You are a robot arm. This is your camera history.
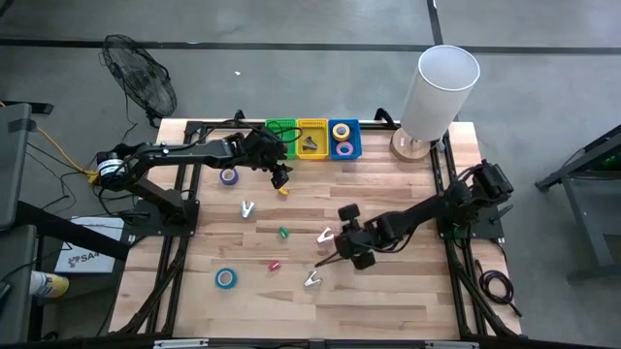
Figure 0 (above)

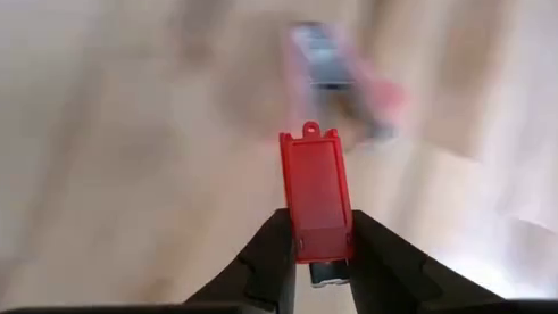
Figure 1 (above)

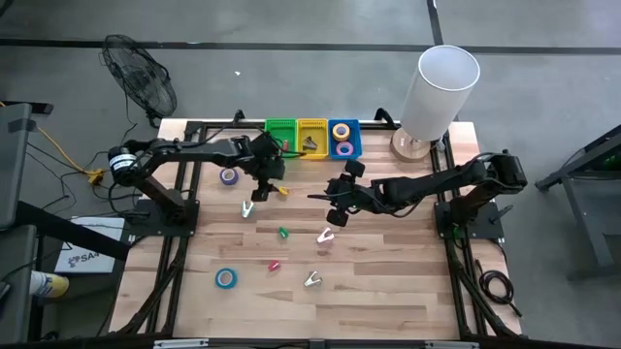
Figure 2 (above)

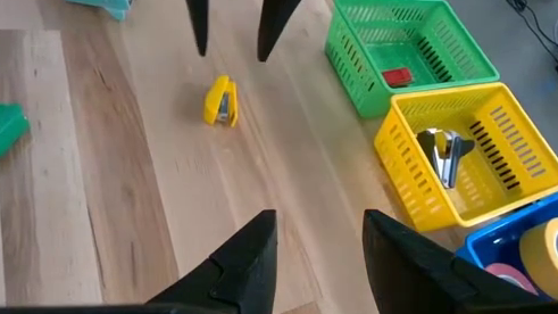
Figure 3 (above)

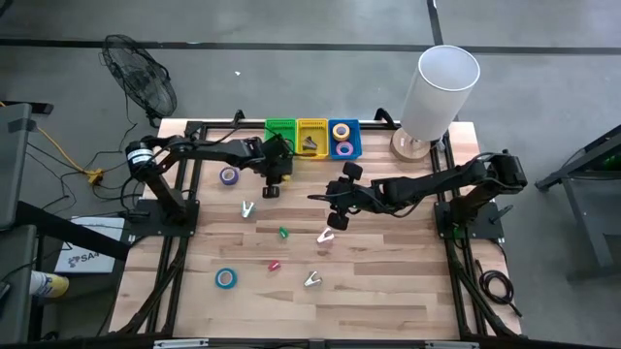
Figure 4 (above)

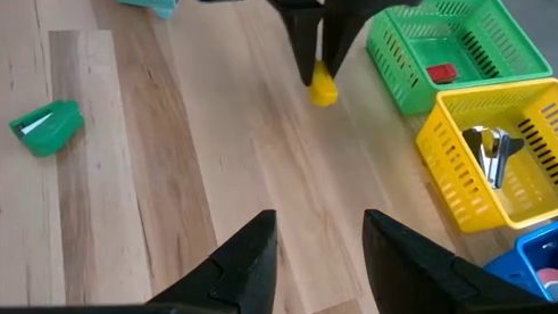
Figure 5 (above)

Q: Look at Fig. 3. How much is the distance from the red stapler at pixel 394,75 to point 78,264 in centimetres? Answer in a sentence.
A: The red stapler at pixel 394,75 and point 78,264 are 30.5 cm apart.
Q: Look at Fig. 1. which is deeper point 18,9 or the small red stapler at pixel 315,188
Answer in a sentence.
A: Comparing the small red stapler at pixel 315,188 and point 18,9, the more distant object is point 18,9.
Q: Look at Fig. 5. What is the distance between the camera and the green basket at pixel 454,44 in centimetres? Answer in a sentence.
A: Looking through the camera, the green basket at pixel 454,44 is about 40.5 cm away.
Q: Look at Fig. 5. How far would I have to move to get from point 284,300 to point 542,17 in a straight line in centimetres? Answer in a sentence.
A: Point 284,300 and point 542,17 are 287.6 cm apart.
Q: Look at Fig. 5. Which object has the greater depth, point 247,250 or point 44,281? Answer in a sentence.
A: Depth comparison of point 247,250 and point 44,281: the farther is point 44,281.
